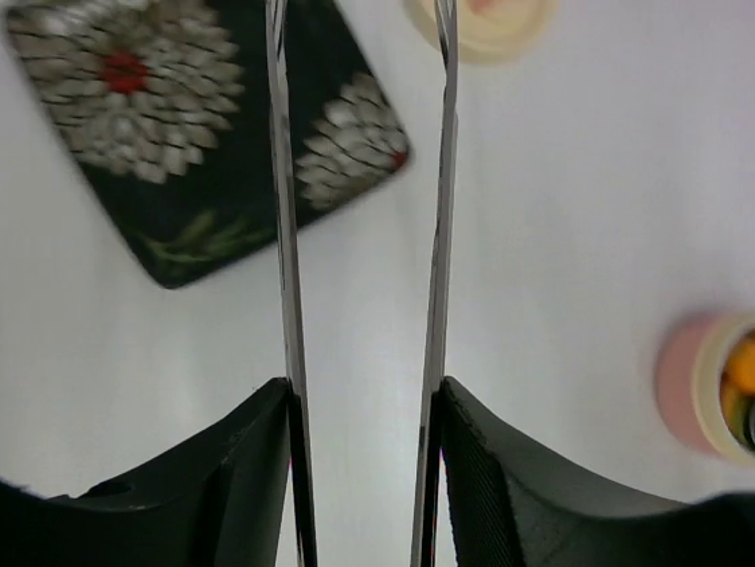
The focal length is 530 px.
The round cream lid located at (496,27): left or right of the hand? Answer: Right
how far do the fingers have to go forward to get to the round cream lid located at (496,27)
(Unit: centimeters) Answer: 33.1 cm
